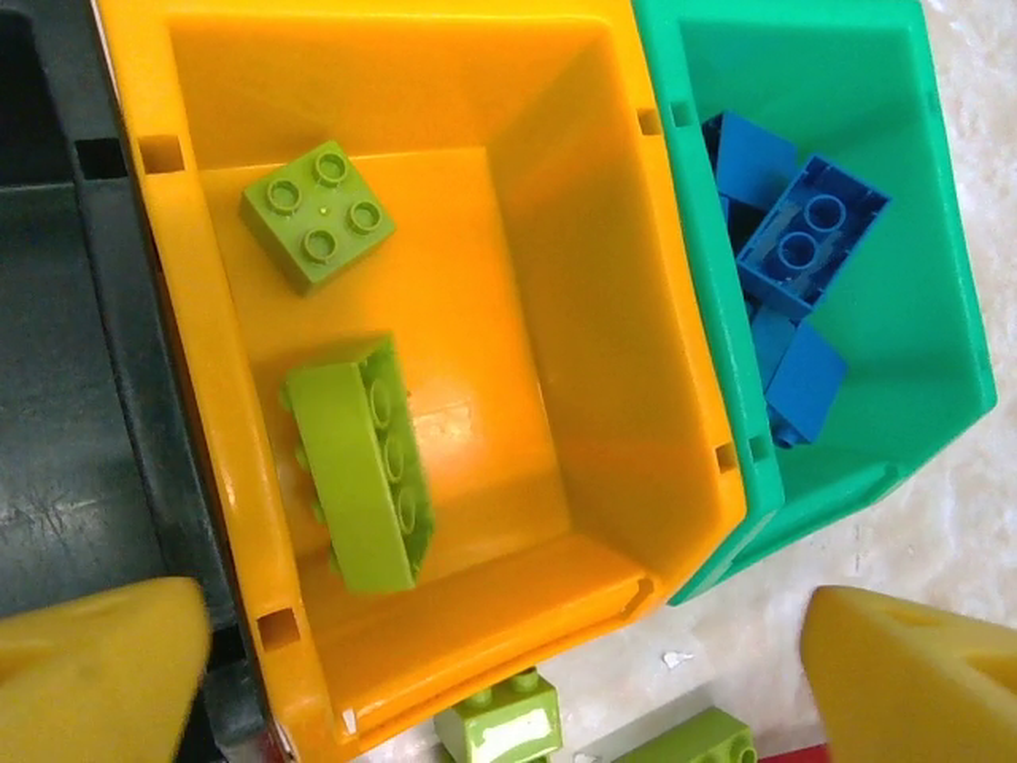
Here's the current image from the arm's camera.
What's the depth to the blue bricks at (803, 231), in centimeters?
It's roughly 21.7 cm from the lens.
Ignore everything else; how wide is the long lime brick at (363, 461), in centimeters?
2.9 cm wide.
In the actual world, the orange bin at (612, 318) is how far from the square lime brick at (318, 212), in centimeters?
Straight line: 9.0 cm.
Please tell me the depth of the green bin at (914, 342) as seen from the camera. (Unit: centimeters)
22.6 cm from the camera.
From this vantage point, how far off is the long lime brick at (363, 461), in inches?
Somewhere near 6.2 in.
